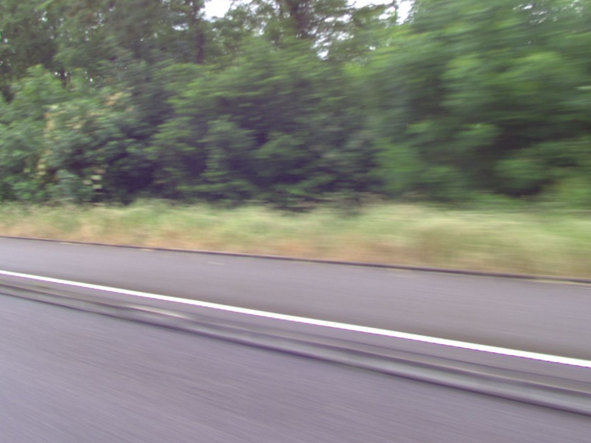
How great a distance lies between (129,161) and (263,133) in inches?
170

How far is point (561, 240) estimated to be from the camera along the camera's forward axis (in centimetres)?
701

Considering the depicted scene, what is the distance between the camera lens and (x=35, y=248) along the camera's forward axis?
11164mm

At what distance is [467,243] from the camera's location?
25.0 ft

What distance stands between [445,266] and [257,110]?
6265 mm

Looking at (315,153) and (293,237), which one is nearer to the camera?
(293,237)

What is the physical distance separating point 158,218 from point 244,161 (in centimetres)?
299

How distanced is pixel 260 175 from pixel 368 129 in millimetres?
2872

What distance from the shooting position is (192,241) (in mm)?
10024

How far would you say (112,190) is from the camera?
14510 millimetres

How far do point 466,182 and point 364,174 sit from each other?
2.52 meters

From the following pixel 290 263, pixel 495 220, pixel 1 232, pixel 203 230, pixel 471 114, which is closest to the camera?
pixel 495 220

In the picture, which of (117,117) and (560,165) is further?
(117,117)

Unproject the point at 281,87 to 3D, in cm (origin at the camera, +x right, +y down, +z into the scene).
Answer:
(-31, -285, 1185)

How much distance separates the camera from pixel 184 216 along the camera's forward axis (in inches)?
440

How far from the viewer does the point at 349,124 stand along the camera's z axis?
1305 cm

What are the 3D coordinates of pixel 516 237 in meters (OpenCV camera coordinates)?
(2.72, 0.19, 7.27)

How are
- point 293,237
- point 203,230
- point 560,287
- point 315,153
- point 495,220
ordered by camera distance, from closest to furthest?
point 560,287
point 495,220
point 293,237
point 203,230
point 315,153

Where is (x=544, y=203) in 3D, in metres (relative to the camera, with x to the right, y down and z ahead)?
(4.18, -0.31, 9.94)

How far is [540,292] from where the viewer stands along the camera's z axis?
6.29 m

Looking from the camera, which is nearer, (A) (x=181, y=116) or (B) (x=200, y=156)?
(B) (x=200, y=156)

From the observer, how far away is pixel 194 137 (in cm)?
1275

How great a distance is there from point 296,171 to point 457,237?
512cm
